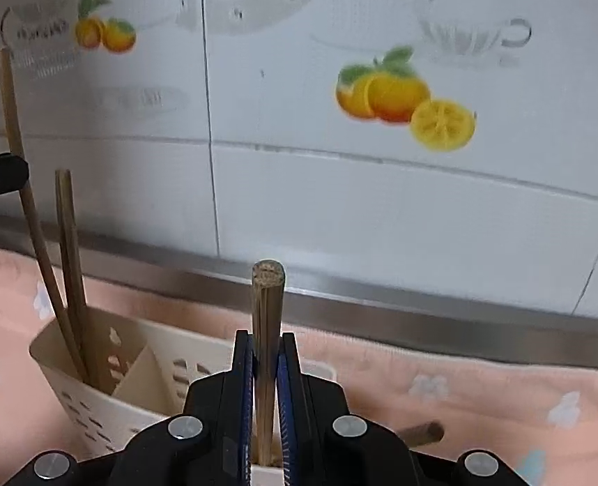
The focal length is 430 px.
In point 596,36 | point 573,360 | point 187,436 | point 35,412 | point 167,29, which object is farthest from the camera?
point 35,412

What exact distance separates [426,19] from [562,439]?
1.263 ft

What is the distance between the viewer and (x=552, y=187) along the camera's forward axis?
279 mm

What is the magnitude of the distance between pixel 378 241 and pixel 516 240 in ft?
0.371

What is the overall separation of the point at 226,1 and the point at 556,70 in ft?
0.771

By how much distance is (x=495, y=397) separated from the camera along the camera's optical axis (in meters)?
0.343

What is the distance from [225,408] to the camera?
3.49 inches

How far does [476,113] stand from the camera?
0.269 m

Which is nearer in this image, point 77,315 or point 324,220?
point 77,315

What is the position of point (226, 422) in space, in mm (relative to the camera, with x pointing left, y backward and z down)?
(15, -84, 38)

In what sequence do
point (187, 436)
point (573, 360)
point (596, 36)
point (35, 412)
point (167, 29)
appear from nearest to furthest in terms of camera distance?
point (187, 436) → point (596, 36) → point (167, 29) → point (573, 360) → point (35, 412)

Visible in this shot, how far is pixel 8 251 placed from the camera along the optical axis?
422 mm

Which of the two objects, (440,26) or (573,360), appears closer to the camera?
(440,26)

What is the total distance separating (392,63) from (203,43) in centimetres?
13.8

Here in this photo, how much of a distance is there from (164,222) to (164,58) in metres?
0.153

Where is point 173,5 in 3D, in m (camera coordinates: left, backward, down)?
(0.090, -0.276, -0.178)

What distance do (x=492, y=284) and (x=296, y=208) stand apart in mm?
176

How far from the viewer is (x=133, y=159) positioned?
35.8cm

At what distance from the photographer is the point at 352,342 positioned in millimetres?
355

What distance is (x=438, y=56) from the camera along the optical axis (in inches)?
10.07

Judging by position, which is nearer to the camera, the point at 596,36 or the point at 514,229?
the point at 596,36

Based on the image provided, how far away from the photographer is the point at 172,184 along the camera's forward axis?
0.361m

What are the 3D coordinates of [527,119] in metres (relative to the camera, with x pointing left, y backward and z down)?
(-0.161, -0.260, -0.084)
